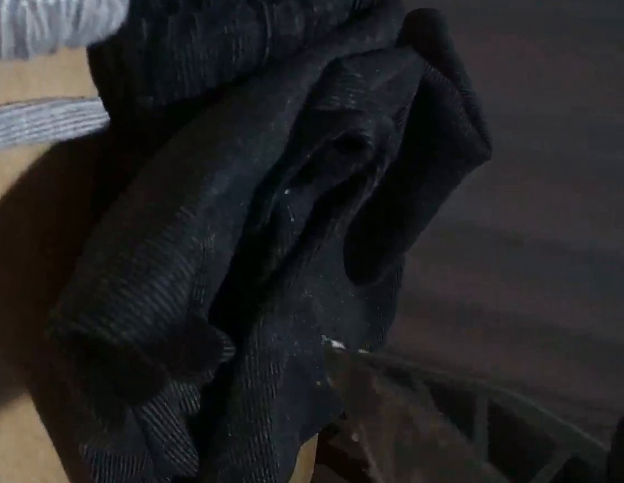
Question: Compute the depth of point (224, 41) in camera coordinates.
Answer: 12.0 centimeters

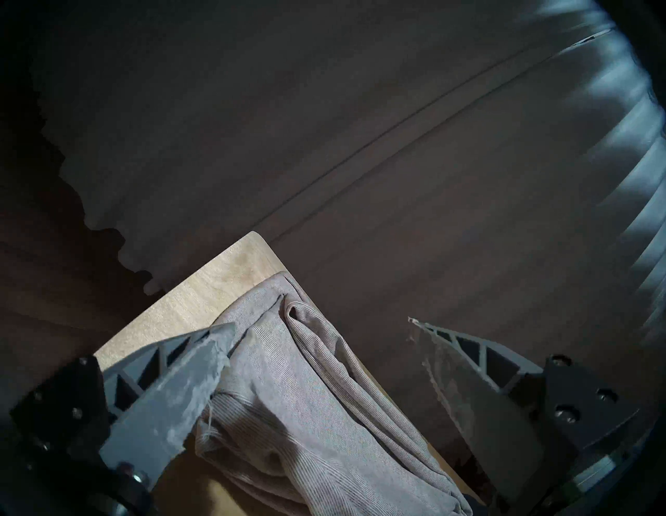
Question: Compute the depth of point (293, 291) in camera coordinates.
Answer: 32.6 centimeters

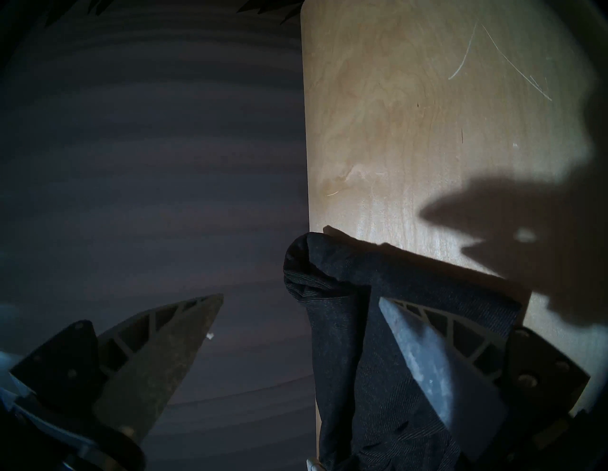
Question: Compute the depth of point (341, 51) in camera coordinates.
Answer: 25.9 centimeters

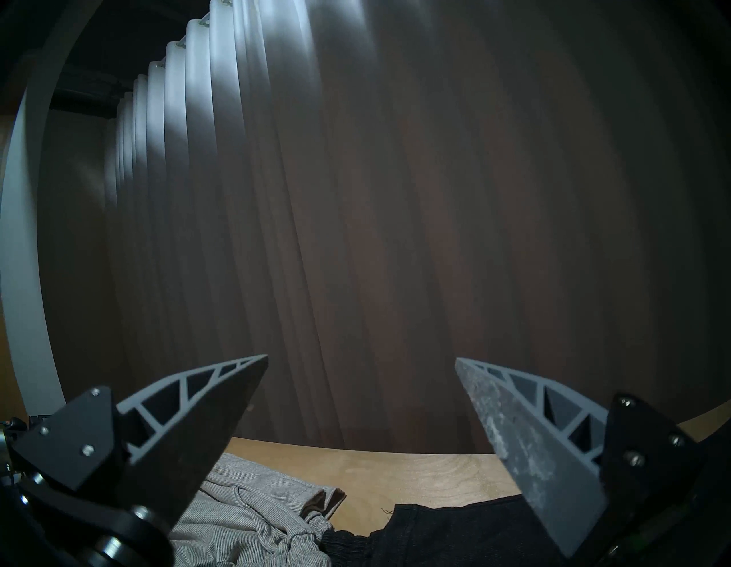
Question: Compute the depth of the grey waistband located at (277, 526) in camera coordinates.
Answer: 21.8 centimeters

